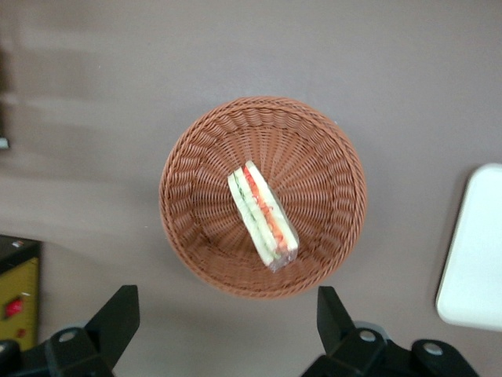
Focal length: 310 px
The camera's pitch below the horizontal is 81°.
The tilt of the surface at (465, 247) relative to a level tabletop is 1°.
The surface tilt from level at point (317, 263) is 60°.
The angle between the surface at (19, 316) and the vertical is 2°.
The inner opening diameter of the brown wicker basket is 27.3 cm.
